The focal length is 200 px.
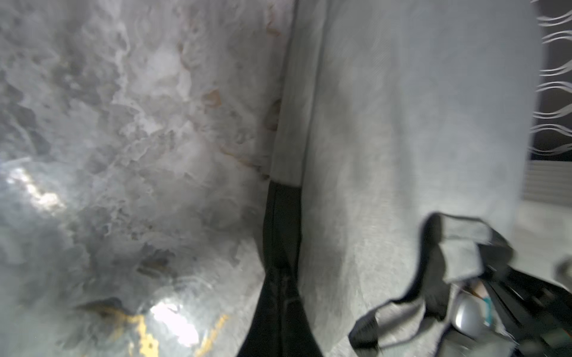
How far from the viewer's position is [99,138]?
2.80 inches

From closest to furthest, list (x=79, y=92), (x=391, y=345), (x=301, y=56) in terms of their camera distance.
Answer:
(x=79, y=92), (x=301, y=56), (x=391, y=345)

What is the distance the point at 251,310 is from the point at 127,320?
0.190 feet

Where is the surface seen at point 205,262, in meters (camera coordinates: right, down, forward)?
(-0.037, 0.040, 0.096)

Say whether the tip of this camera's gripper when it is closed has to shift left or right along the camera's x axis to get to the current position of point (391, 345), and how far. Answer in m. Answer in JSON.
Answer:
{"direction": "right", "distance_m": 0.093}

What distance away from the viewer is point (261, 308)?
0.232 ft

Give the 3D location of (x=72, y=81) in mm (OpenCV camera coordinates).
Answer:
(-69, -28, 66)

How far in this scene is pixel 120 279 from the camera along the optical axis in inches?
3.16

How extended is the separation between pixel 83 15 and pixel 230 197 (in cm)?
7.9

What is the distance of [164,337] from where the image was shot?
0.091 meters

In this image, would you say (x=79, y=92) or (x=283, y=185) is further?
(x=283, y=185)

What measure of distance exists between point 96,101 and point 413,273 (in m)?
0.211

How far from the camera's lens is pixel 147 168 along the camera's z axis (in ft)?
0.261

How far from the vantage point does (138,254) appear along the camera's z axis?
0.082m

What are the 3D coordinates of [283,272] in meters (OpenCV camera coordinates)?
(0.000, 0.043, 0.091)

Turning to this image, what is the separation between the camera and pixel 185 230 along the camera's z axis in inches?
3.54

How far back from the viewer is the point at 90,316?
0.252 feet

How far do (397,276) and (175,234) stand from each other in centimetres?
15.0

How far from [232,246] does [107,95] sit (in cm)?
7.8

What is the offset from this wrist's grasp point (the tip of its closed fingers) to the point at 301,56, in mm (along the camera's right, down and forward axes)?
(10, -107, 9)

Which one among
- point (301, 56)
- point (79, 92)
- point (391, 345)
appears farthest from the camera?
point (391, 345)

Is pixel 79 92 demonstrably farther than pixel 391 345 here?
No

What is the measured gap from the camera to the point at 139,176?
0.258ft

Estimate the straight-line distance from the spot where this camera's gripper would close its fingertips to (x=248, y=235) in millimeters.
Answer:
29

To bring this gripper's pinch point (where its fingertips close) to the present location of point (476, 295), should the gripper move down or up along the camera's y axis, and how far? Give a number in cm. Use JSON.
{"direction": "down", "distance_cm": 10.2}
